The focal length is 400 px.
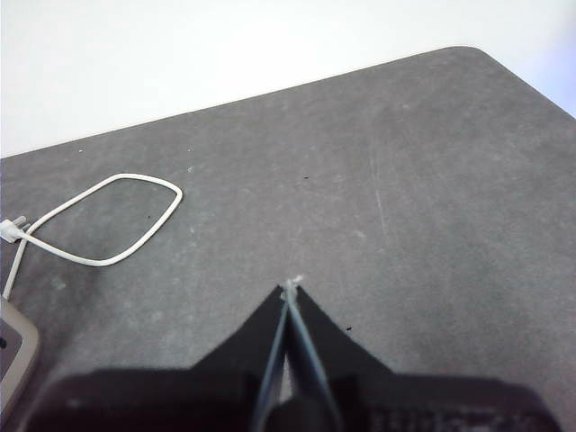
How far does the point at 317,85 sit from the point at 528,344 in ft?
1.850

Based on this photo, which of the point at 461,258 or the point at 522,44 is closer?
the point at 461,258

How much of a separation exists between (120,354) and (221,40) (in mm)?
524

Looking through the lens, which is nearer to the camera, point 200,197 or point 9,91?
point 200,197

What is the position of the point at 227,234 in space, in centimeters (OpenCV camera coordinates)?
(-8.5, 2.4, 50.6)

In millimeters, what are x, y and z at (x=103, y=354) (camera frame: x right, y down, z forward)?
(-194, 140, 411)

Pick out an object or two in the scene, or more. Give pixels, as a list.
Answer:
- white cord (99, 220)

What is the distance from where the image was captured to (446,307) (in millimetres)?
383

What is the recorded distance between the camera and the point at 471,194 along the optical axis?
0.483 metres

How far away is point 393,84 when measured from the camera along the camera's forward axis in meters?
0.709

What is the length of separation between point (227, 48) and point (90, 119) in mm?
286

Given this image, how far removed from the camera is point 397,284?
1.347 feet

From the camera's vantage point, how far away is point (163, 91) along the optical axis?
737 mm

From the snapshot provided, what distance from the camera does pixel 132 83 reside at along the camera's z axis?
2.356ft

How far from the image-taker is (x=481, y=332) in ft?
1.181

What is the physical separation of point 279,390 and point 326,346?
0.029 m

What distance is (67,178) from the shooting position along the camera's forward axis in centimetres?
66.5

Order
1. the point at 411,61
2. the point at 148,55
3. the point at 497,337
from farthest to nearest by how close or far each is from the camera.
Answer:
the point at 411,61
the point at 148,55
the point at 497,337
